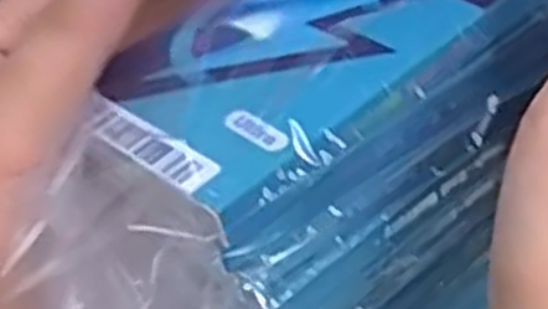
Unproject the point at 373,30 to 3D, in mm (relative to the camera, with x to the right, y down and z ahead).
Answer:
(27, -34, 272)

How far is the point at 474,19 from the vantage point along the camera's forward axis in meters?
0.273

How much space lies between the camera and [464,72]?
0.273 m

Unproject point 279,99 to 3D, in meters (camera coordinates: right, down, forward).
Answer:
(0.002, -0.014, 0.257)

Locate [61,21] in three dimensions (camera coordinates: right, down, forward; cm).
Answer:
(-5.3, -3.3, 25.5)

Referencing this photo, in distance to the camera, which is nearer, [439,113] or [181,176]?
[181,176]

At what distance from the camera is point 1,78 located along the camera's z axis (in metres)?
0.254

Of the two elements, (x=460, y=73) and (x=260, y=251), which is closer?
(x=260, y=251)

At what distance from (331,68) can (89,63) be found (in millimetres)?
61

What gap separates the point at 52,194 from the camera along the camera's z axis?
254 mm

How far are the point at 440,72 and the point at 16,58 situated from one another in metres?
0.109

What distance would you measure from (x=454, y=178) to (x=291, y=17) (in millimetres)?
68

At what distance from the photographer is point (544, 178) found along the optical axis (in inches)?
8.96

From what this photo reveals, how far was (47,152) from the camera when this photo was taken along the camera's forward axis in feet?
0.822

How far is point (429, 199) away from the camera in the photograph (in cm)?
29.2

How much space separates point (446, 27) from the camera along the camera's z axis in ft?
0.889

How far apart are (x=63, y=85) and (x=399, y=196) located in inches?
3.75

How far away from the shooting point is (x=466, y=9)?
0.275 m

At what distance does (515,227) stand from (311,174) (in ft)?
0.167

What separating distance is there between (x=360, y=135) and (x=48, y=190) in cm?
7.8
